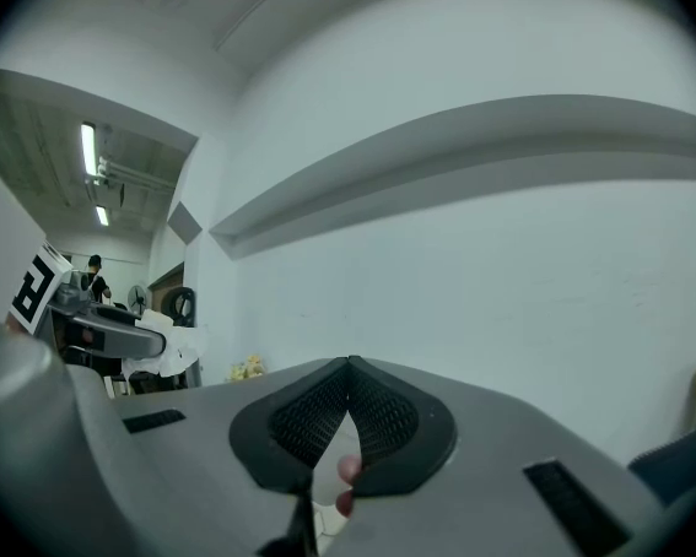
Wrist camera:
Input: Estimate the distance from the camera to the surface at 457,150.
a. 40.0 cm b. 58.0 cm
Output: a
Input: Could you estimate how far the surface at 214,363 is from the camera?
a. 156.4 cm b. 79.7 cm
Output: b
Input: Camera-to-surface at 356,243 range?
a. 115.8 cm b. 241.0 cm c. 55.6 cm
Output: c
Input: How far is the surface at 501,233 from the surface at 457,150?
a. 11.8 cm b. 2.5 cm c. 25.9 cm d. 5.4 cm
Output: c
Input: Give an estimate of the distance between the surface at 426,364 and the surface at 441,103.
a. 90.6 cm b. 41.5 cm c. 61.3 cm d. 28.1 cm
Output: c
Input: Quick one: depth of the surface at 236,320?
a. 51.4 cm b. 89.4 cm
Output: b
